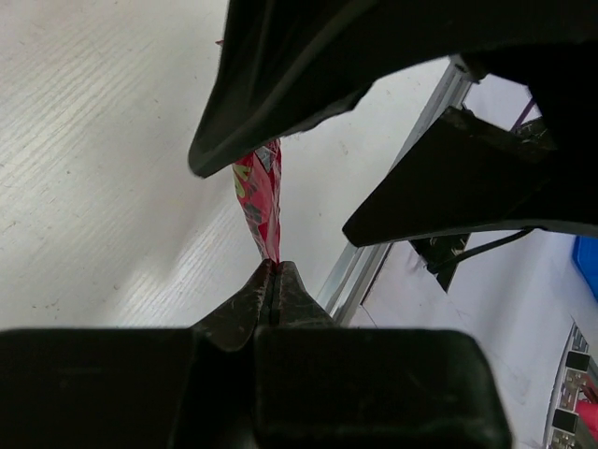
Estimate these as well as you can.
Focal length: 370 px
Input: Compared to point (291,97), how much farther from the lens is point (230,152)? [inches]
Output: 0.9
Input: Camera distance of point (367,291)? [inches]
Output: 13.6
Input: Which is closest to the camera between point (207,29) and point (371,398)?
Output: point (371,398)
